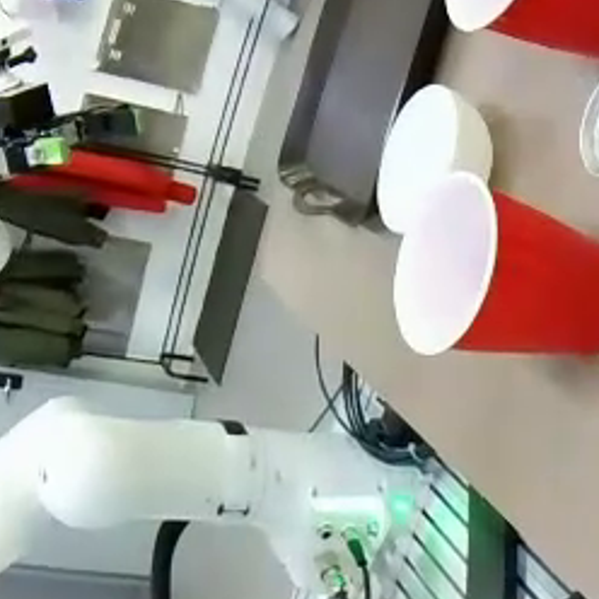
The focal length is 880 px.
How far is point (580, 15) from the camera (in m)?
0.444
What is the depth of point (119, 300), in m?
3.773
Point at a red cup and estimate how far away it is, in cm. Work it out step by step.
Pixel: (496, 278)
Endpoints: (512, 199), (512, 351)
Apparent span = 351 - 199 = 152 px
Actual span ≈ 7.9 cm
Depth = focal length · actual span / apparent span = 880 · 7.9 / 152 = 45.7 cm
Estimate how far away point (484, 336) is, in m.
0.442
